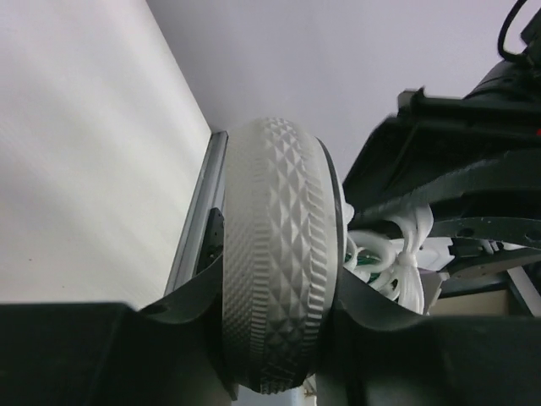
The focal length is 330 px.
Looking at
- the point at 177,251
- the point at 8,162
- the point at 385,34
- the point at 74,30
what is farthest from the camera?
the point at 385,34

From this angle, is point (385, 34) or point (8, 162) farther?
point (385, 34)

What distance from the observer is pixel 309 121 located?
66.4 centimetres

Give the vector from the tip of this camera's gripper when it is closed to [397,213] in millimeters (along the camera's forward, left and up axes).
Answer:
(28, -65, 14)

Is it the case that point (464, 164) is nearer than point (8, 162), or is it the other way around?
point (464, 164)

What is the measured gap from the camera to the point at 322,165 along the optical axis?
92mm

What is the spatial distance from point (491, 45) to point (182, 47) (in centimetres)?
53.4

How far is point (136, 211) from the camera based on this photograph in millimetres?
349

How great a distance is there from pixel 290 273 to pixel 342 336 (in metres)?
0.019

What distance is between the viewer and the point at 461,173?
0.166 m

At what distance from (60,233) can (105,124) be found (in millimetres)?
128

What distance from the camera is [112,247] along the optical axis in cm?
30.1

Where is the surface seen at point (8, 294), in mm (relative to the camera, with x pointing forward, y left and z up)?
(205, 167, -57)

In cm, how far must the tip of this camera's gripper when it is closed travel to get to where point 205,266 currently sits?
32.2

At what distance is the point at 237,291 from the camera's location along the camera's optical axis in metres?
0.078

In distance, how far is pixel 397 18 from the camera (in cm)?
53.5

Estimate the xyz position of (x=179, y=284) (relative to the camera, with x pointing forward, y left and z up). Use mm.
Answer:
(400, 116, -98)

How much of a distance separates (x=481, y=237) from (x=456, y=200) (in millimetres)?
28

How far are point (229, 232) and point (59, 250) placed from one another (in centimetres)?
22.6

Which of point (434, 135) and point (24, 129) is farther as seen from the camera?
point (24, 129)

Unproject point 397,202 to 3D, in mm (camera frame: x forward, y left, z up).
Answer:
(174, -65, 1)

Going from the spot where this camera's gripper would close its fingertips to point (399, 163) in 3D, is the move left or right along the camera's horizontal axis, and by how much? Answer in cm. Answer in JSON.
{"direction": "right", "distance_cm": 6.8}

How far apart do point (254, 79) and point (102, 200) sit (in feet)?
1.293

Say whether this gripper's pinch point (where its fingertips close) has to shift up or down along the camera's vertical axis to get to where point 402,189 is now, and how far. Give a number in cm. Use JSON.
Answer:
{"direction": "up", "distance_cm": 2.6}

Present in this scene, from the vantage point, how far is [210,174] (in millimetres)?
577

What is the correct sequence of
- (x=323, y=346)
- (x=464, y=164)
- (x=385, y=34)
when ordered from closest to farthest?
(x=323, y=346), (x=464, y=164), (x=385, y=34)

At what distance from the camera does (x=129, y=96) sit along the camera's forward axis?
379 mm
